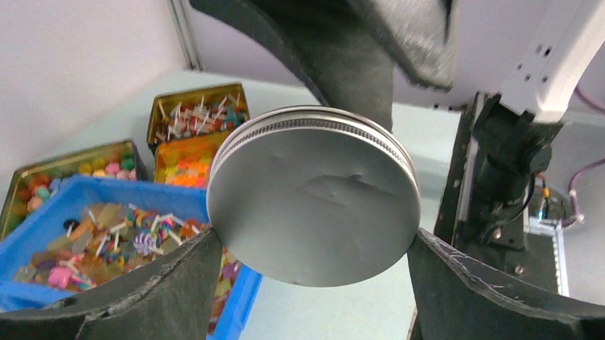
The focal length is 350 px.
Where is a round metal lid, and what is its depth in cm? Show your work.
Position in the image: (313, 195)
Opposite edges: (207, 196), (418, 196)
Span in the image = 418 - 207 = 211 px
Actual span ≈ 7.3 cm
Distance from the camera = focal length * actual span / span in the image = 350 * 7.3 / 211 = 12.1 cm
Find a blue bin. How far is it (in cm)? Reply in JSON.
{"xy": [161, 198], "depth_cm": 39.6}
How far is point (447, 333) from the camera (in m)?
0.10
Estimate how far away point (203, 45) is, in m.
0.91
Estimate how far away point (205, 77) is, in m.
0.85
